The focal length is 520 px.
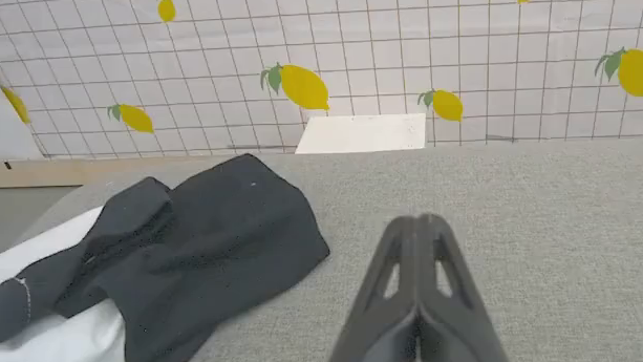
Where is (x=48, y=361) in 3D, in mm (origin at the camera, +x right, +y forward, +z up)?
(-120, 242, -80)

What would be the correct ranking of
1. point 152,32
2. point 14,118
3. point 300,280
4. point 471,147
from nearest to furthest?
1. point 300,280
2. point 471,147
3. point 152,32
4. point 14,118

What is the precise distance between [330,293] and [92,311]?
0.405 feet

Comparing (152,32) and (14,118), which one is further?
(14,118)

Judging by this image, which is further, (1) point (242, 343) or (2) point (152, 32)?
(2) point (152, 32)

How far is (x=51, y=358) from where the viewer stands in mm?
243

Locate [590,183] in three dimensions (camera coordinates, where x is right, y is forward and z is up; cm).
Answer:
(19.5, 35.4, -0.1)

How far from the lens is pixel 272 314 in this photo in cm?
30.3

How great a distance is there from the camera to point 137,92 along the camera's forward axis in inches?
40.85

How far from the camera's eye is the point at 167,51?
974 mm

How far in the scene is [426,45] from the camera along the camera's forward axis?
876mm

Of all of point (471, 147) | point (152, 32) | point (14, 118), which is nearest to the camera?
point (471, 147)

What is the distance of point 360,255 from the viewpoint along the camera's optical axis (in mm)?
330

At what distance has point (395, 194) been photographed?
1.259ft

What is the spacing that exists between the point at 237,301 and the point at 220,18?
0.719m

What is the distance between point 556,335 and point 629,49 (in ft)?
2.455

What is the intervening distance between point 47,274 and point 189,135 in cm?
82.0

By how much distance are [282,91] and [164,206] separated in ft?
2.284

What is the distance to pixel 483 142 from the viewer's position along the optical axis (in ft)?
3.145

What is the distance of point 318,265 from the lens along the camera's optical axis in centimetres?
32.9

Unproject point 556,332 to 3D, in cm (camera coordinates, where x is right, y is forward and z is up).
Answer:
(12.1, 25.1, -7.8)

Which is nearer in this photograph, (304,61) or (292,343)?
(292,343)

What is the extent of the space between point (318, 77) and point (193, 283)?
0.705 m
